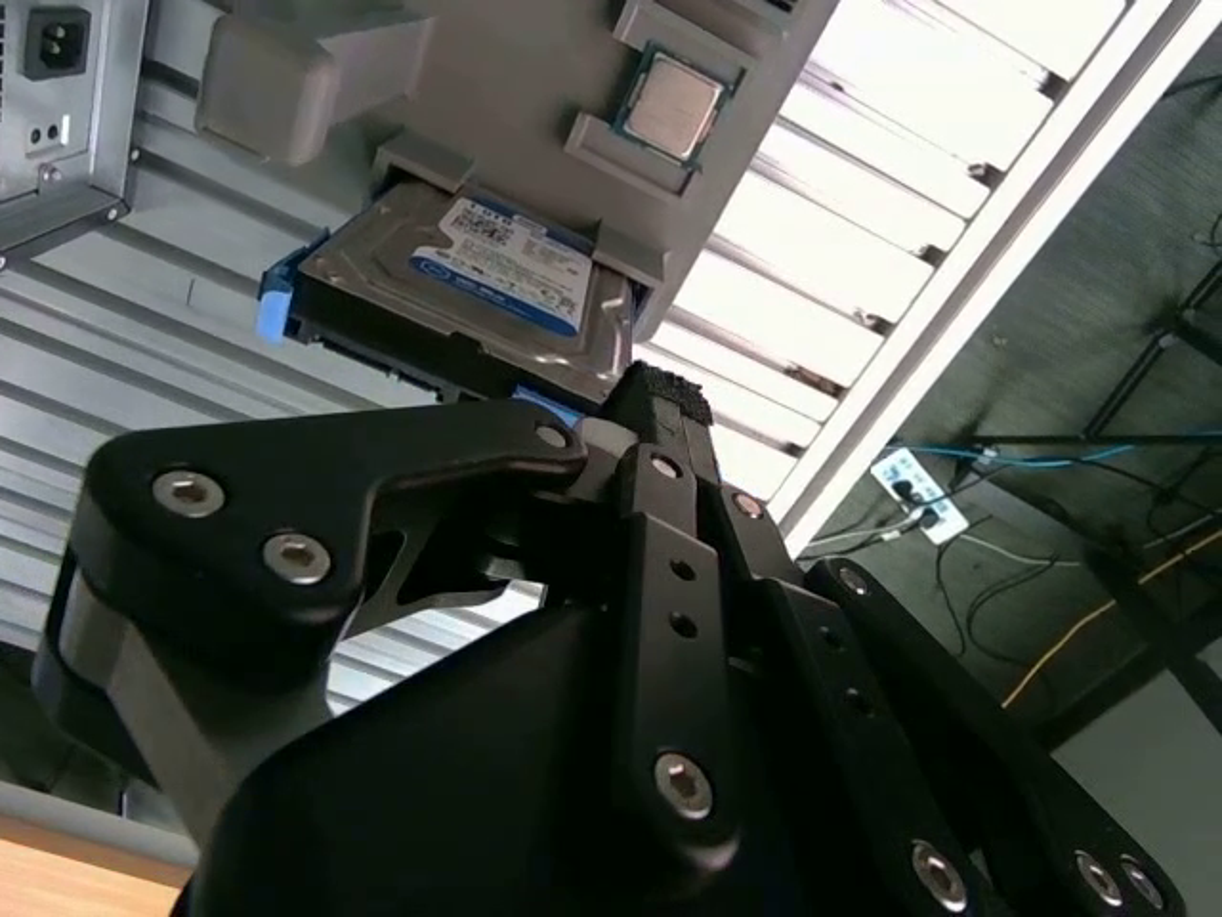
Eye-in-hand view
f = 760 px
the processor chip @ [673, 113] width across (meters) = 0.032
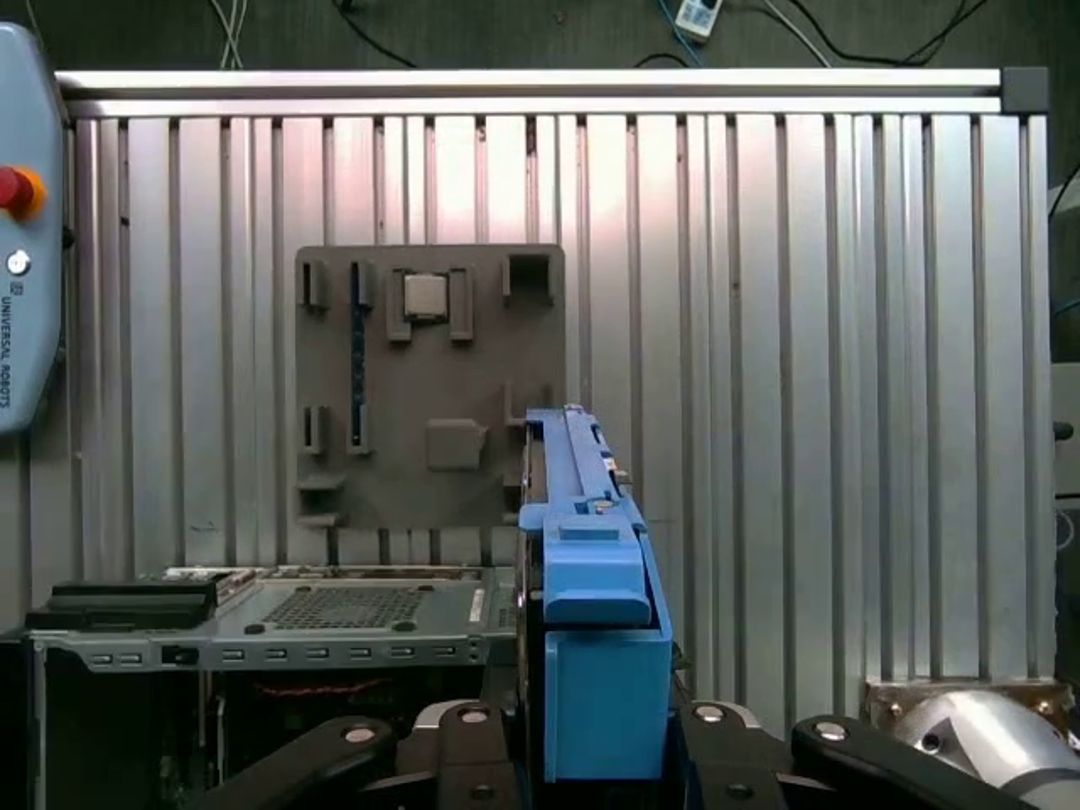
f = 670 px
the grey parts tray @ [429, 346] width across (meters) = 0.206
